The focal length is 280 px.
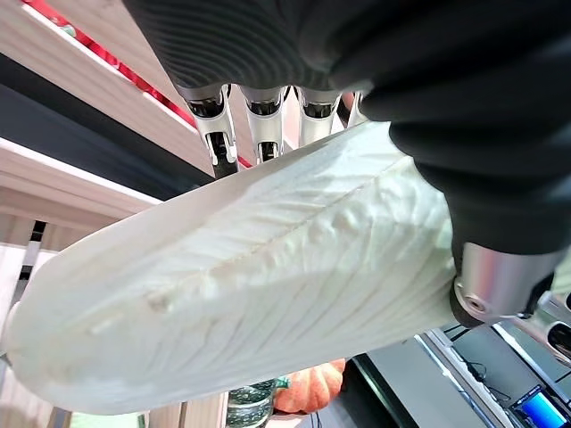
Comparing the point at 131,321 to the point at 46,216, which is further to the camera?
the point at 46,216

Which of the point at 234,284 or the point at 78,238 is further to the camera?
the point at 78,238

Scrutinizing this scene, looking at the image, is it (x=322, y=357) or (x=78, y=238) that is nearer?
(x=322, y=357)

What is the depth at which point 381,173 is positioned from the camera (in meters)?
0.10

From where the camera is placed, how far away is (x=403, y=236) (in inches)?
3.87

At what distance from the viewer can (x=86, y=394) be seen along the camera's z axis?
3.79 inches

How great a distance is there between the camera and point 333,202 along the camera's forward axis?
0.325ft

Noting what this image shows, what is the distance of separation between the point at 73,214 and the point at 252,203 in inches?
15.59

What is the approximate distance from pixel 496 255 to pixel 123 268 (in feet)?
0.38

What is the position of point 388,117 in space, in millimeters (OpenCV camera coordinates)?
(21, -25, 62)

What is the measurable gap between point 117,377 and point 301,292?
0.227 feet

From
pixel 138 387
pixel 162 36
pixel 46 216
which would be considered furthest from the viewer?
pixel 46 216

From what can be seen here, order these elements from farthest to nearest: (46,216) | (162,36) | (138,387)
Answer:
1. (46,216)
2. (138,387)
3. (162,36)

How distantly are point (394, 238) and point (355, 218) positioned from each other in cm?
1.6

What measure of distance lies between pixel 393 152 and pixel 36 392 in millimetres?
153

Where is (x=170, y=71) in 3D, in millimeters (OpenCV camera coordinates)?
(-38, -50, 88)

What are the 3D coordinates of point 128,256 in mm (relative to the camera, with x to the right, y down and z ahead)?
(-58, 9, 99)

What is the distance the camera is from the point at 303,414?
2.169 ft

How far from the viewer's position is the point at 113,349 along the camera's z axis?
98mm

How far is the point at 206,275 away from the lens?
3.86 inches

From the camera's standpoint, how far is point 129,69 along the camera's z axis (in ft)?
0.83

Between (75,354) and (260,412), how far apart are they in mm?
477

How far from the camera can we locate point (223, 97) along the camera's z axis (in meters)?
0.12
